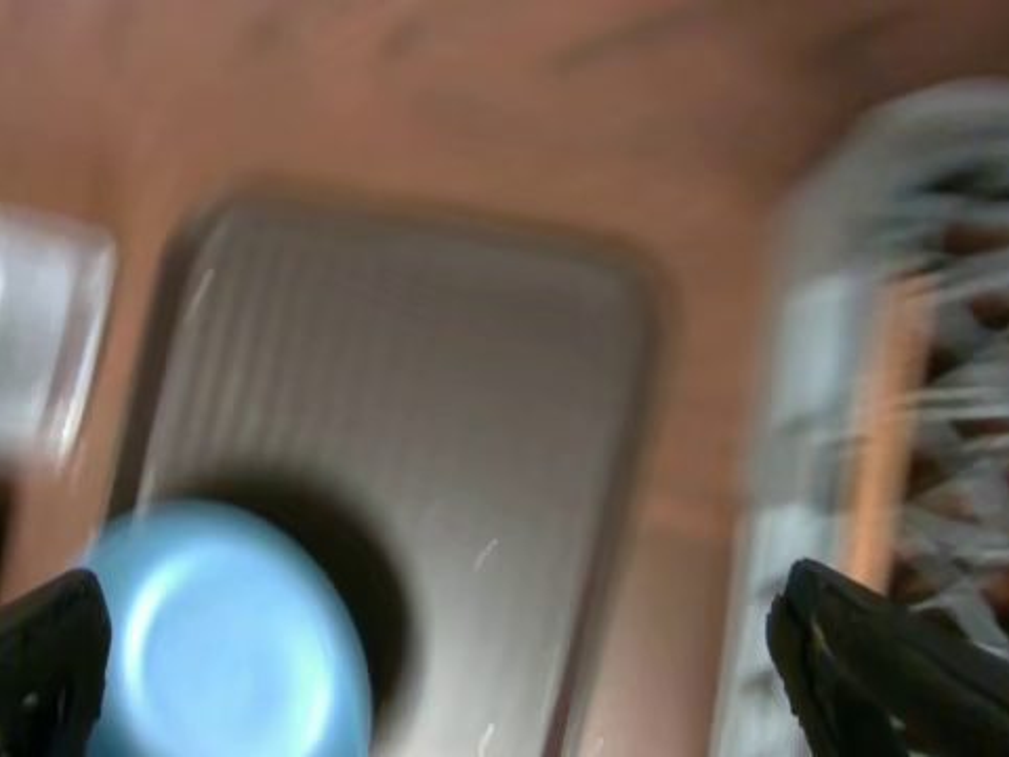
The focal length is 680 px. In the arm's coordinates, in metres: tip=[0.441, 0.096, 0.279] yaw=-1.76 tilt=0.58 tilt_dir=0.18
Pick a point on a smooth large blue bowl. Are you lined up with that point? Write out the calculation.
Smooth large blue bowl: at (236, 659)
Spot straight below the gripper: (552, 497)
Error right in the picture ≈ -0.187 m
Error up in the picture ≈ -0.099 m
Picture right, in the arm's axes = (cos(yaw), sin(yaw)) = (cos(-1.76), sin(-1.76)) = (-0.188, -0.982)
Picture up, in the arm's axes = (-sin(yaw), cos(yaw)) = (0.982, -0.188)
Move = error right · picture right + error up · picture up = -0.187 · (-0.188, -0.982) + (-0.099) · (0.982, -0.188) = (-0.062, 0.202) m
Target = tip + move = (0.441, 0.096) + (-0.062, 0.202) = (0.379, 0.298) m
Distance to move = √((-0.062)² + 0.202²) = 0.211 m
Lined up (within 0.02 m)? 0.211 ≥ 0.02, so no
